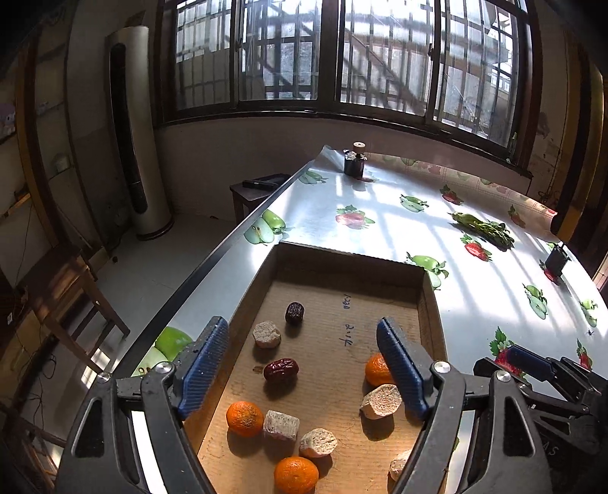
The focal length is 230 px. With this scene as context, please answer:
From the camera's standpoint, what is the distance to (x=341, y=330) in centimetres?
24.1

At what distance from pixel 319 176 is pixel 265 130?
90.6 centimetres

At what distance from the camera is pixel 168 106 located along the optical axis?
53.58 inches

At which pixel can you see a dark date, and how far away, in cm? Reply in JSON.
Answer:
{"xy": [295, 312], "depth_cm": 24.1}

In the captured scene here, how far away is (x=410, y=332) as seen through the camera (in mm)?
240

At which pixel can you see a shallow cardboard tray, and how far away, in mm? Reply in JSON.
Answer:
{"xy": [342, 255], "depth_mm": 291}

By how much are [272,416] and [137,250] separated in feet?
6.16

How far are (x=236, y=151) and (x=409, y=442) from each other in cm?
158.9

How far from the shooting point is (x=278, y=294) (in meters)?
0.28

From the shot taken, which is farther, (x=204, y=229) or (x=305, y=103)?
(x=204, y=229)

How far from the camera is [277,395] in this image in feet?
0.60

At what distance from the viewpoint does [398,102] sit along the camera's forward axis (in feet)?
3.51

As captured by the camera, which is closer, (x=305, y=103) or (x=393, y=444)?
(x=393, y=444)

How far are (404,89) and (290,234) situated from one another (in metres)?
1.28

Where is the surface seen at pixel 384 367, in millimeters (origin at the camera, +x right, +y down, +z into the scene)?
(71, 97, 179)

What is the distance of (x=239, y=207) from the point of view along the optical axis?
4.269 feet

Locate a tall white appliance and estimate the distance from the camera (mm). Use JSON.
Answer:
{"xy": [133, 129], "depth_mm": 1100}

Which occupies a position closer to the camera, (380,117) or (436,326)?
(436,326)

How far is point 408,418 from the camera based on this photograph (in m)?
0.16

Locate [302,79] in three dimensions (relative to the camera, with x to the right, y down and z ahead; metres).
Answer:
(-0.004, -1.088, 1.137)
